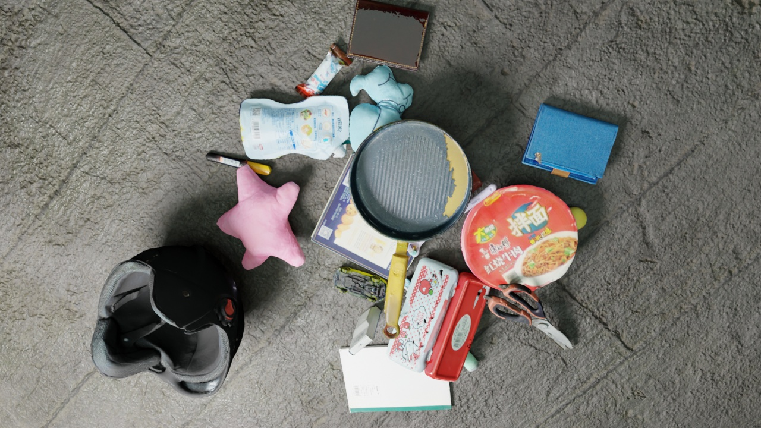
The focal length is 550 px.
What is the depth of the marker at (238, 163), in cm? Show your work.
Edge pixels: (205, 155), (271, 171)
Actual size across the view ~ 12.2 cm
Apparent size = sqrt((271 - 205)**2 + (171 - 155)**2) = 68 px
Depth = focal length * actual size / apparent size = 550 * 12.2 / 68 = 98.7 cm
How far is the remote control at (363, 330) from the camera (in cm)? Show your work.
Edge pixels: (373, 306), (355, 355)
Actual size across the view ~ 9.5 cm
Apparent size = sqrt((373 - 355)**2 + (355 - 306)**2) = 52 px
Depth = focal length * actual size / apparent size = 550 * 9.5 / 52 = 100.5 cm
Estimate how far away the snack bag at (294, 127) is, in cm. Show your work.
Edge pixels: (240, 127), (348, 127)
Actual size across the view ~ 18.7 cm
Apparent size = 348 - 240 = 108 px
Depth = focal length * actual size / apparent size = 550 * 18.7 / 108 = 95.2 cm
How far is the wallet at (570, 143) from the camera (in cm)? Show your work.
Edge pixels: (530, 133), (609, 156)
Actual size across the view ~ 13.6 cm
Apparent size = sqrt((609 - 530)**2 + (156 - 133)**2) = 82 px
Depth = focal length * actual size / apparent size = 550 * 13.6 / 82 = 91.2 cm
